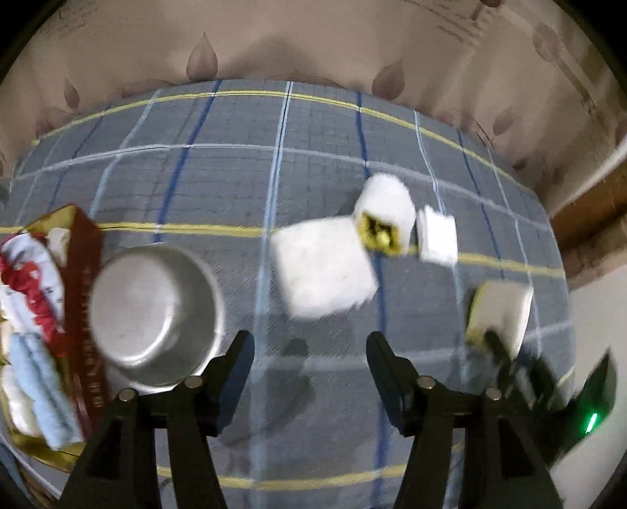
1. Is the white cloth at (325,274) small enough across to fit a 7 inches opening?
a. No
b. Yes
b
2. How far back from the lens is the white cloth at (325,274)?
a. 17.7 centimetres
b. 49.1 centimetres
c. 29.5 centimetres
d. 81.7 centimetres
a
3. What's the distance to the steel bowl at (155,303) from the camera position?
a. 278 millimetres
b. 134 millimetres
b
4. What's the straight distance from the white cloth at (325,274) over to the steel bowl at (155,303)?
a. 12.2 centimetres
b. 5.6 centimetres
a
